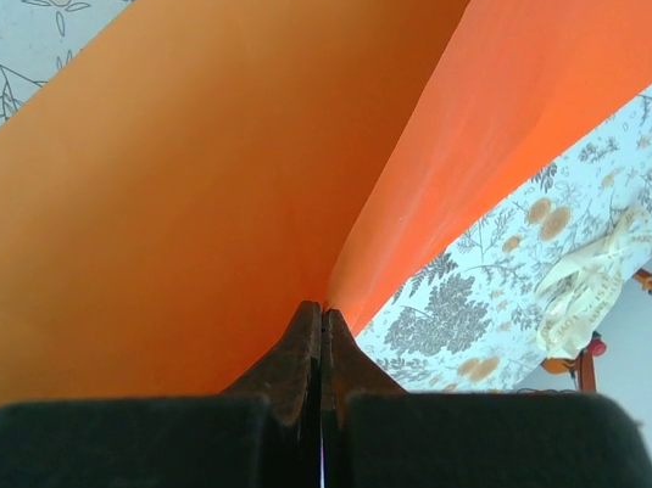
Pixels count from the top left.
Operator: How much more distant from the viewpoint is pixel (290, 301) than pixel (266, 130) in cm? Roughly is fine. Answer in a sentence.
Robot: From the camera, pixel (290, 301) is more distant than pixel (266, 130) by 6 cm.
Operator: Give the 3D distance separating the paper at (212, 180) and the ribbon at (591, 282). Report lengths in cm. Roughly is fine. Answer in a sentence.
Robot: The distance from the paper at (212, 180) to the ribbon at (591, 282) is 53 cm.
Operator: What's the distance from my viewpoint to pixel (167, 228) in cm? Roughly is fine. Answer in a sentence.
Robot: In camera coordinates, pixel (167, 228) has a depth of 26 cm.
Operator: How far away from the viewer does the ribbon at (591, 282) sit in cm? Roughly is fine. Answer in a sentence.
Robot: The estimated depth of the ribbon at (591, 282) from the camera is 60 cm.
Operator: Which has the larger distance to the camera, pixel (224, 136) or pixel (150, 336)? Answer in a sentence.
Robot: Between pixel (224, 136) and pixel (150, 336), the object deeper in the scene is pixel (150, 336).
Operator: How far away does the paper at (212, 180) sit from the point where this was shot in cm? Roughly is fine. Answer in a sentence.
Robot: The depth of the paper at (212, 180) is 26 cm.
